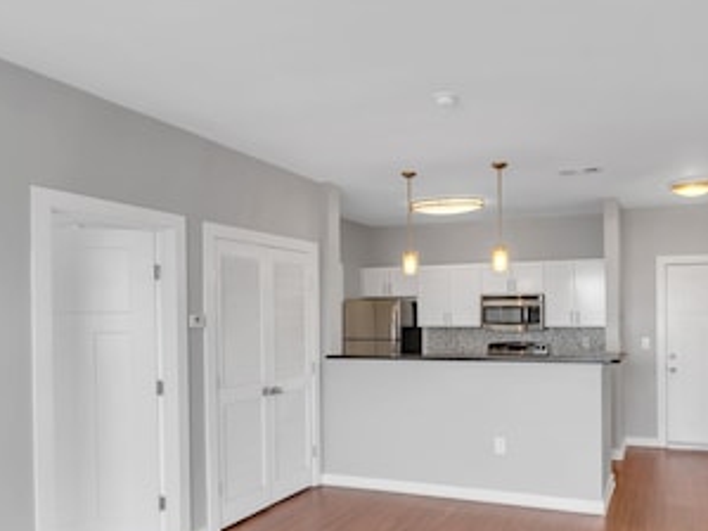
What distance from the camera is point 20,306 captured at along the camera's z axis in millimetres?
3159

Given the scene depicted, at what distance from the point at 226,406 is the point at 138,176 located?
1596mm

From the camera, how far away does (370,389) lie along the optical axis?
5.31m

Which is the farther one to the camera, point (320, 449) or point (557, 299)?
point (557, 299)

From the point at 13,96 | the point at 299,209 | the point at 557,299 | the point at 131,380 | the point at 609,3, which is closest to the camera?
the point at 609,3

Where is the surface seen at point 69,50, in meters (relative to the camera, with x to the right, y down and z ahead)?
(-1.22, -0.92, 3.13)

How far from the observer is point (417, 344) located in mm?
7618

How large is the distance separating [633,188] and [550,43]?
10.9ft

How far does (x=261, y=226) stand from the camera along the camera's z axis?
497 centimetres

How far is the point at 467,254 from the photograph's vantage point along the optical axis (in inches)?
299

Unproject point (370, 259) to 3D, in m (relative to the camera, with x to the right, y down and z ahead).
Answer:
(0.25, -0.04, 8.25)

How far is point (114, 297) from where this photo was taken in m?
4.08

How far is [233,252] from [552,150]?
2.35 meters

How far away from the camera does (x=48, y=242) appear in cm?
332

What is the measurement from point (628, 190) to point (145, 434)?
179 inches

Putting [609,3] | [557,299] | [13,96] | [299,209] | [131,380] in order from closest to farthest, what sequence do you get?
[609,3], [13,96], [131,380], [299,209], [557,299]

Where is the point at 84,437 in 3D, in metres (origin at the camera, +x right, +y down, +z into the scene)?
(-1.59, 1.04, 3.96)

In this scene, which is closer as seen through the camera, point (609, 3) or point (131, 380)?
point (609, 3)

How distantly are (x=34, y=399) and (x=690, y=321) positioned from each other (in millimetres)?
6006

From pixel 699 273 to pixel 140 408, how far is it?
5519 mm

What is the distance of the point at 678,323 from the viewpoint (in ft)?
21.3

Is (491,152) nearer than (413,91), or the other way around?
(413,91)

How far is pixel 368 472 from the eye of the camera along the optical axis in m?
5.26
